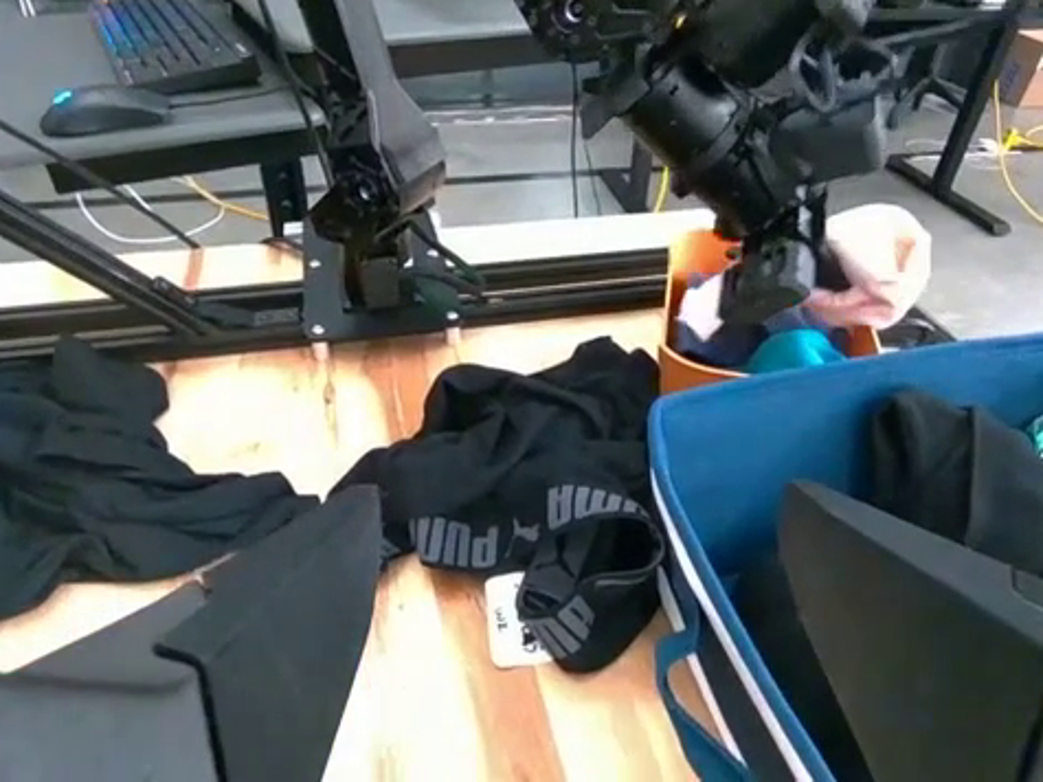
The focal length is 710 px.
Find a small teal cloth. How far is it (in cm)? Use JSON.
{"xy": [791, 350], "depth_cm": 47.1}
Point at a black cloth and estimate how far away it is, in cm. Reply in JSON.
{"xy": [514, 484], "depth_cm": 40.8}
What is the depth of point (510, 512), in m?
0.41
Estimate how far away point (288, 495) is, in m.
0.44
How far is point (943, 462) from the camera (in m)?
0.35
